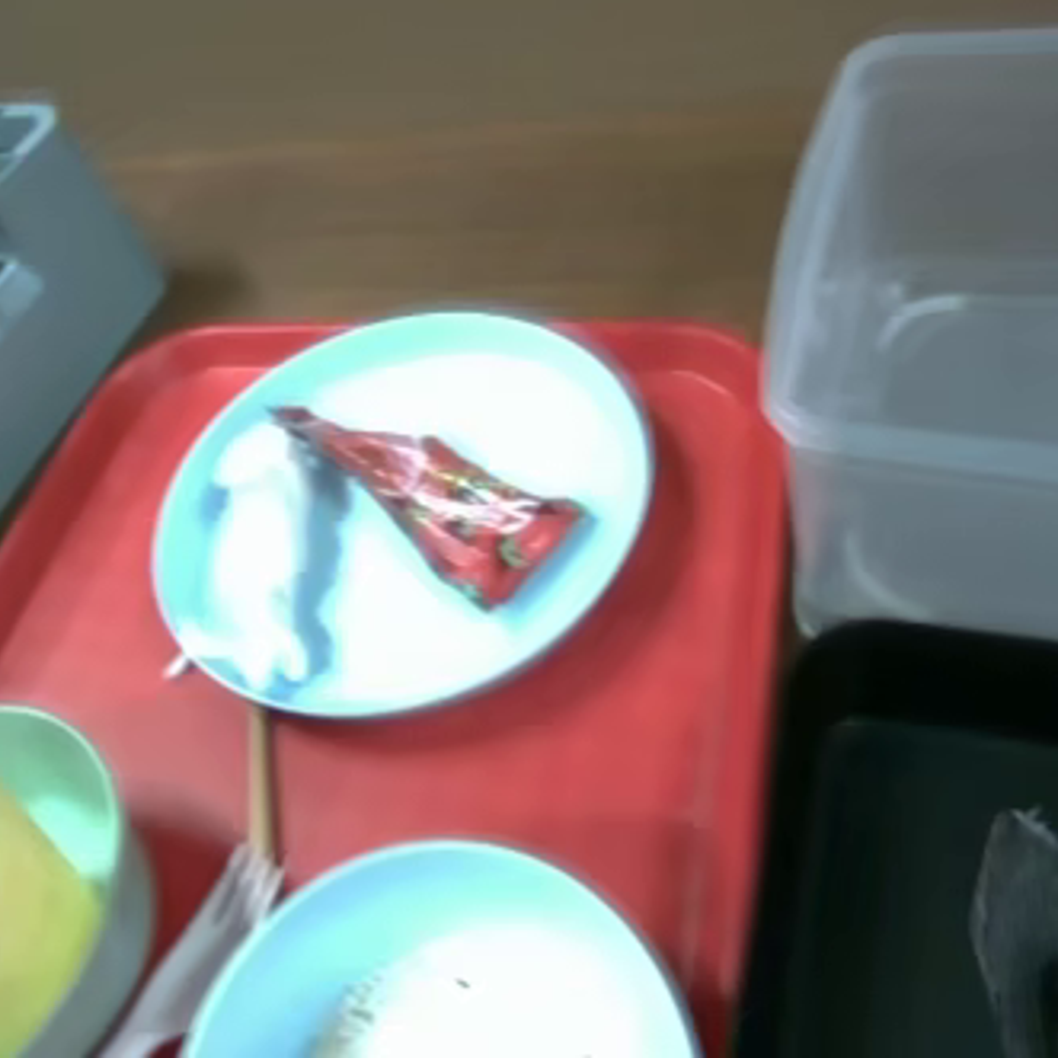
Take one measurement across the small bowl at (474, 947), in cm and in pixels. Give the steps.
Physical size ≈ 10.1 cm
Edges: (238, 949), (650, 949)
Size in pixels = 650 - 238 = 412 px
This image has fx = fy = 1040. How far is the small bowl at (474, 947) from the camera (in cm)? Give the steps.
Distance from the camera = focal length * physical size / size in pixels = 1040 * 10.1 / 412 = 25.5 cm
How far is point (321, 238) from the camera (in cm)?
53.8
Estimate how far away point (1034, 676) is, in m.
0.276
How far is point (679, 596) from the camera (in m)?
0.347
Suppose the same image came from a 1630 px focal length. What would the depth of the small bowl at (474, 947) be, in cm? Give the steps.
Distance from the camera = focal length * physical size / size in pixels = 1630 * 10.1 / 412 = 40.0 cm
